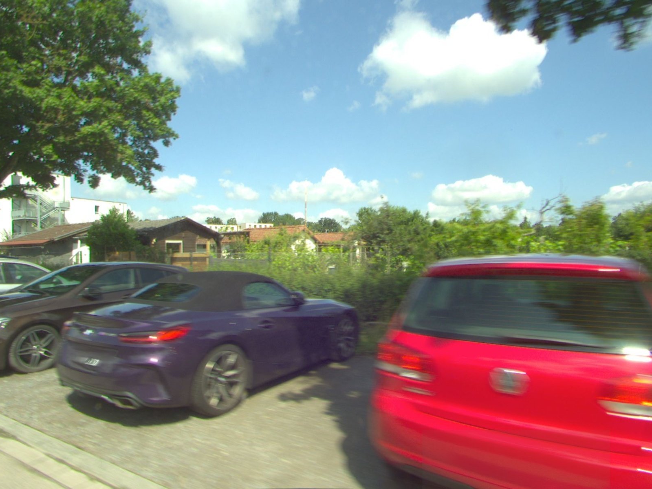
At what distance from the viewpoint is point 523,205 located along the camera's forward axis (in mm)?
10548

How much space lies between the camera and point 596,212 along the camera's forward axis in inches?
381

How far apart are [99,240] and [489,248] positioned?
1388 cm

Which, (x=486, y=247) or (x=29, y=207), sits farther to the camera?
(x=29, y=207)

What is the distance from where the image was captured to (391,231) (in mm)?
16036

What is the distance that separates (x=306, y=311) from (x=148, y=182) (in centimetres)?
876

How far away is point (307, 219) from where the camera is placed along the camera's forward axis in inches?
932

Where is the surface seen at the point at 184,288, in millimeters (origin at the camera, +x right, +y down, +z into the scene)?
(-1747, 521, 4811)

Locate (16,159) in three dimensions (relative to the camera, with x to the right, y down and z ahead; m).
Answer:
(-8.00, -2.11, 9.91)

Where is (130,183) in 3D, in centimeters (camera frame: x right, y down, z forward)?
(-543, -163, 1083)

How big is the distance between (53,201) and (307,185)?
4491cm

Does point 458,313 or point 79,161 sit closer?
point 458,313

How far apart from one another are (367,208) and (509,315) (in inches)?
1519

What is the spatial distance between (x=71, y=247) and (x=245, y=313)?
20352 mm

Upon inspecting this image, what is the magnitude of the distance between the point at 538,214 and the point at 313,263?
8.43m

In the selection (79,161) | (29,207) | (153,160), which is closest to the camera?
(153,160)

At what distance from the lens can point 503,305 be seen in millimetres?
3318

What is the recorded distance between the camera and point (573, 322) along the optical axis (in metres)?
3.97

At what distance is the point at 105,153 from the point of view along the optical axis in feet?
31.6

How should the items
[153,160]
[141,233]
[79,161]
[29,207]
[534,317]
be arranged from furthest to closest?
[29,207] > [141,233] > [79,161] > [153,160] > [534,317]

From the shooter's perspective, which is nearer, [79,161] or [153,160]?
[153,160]

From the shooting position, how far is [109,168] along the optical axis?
9.98 metres

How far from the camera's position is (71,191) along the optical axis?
53558 mm
